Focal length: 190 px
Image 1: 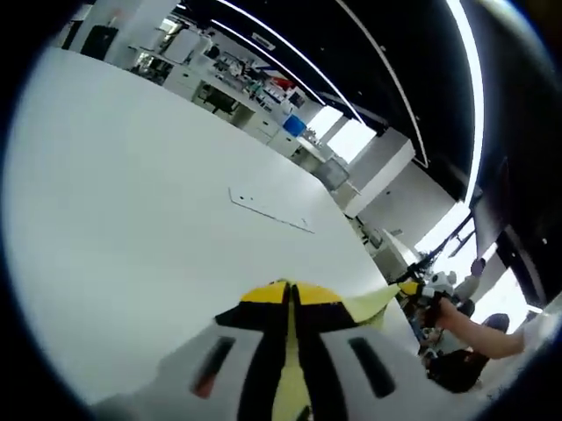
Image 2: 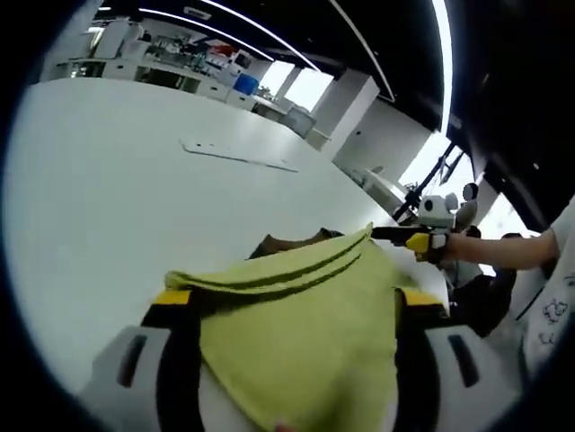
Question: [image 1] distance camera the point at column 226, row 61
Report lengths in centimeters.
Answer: 436.4 cm

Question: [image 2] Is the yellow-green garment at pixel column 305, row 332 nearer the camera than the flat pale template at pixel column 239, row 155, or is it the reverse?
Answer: the yellow-green garment

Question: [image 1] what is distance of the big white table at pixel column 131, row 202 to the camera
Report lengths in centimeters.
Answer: 20.2 cm

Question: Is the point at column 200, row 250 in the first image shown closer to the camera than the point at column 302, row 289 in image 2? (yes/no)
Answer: no

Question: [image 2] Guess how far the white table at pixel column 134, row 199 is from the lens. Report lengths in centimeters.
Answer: 14.0 cm

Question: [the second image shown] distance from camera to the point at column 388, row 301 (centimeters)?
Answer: 23.1 cm

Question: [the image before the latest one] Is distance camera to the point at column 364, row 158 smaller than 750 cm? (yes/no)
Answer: yes

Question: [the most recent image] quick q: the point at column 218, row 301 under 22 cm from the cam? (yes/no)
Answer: yes

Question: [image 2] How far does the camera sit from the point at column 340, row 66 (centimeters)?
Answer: 397.2 cm

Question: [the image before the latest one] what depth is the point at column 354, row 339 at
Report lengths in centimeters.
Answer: 5.4 cm

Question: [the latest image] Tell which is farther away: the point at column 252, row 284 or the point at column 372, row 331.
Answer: the point at column 372, row 331

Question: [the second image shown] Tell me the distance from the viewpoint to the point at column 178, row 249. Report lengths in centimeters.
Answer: 13.8 cm

